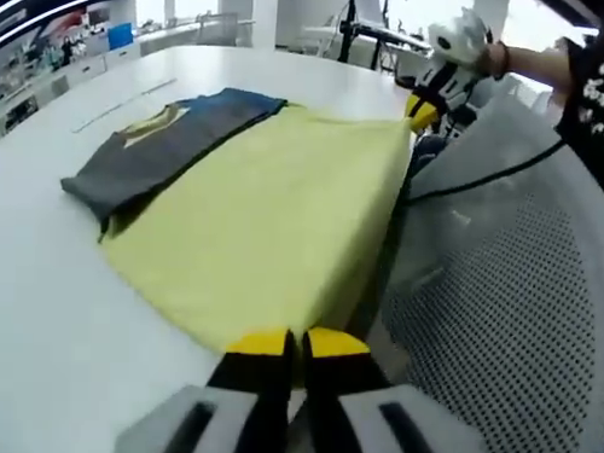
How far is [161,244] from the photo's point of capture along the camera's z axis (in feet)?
0.612

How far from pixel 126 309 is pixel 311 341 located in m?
0.152

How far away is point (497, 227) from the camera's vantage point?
0.462 ft

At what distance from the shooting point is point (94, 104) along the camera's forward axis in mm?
435

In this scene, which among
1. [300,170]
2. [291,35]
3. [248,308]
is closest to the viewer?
[248,308]

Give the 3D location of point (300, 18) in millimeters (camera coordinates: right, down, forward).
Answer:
(0, -4161, 3886)

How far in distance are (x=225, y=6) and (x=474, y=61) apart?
16.276 feet

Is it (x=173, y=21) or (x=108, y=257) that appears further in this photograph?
(x=173, y=21)

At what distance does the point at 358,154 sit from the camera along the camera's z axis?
253 mm

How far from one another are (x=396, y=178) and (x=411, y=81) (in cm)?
59.4

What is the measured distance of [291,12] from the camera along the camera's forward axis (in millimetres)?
3843

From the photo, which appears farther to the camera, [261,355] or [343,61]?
[343,61]

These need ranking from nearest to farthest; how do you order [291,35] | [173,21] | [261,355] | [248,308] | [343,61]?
1. [261,355]
2. [248,308]
3. [343,61]
4. [173,21]
5. [291,35]

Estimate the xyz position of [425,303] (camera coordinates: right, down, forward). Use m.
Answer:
(0.089, 0.056, 0.163)

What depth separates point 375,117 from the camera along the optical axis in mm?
416

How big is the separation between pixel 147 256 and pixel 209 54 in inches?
34.17

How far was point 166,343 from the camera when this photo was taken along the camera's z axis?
5.82 inches

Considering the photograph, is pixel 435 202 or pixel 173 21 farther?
pixel 173 21

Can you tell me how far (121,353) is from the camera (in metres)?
0.134

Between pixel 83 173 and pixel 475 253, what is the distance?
1.383 feet

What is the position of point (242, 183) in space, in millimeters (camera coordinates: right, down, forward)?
(-57, -42, 239)

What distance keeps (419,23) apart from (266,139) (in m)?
3.665

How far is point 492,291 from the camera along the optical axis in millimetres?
120
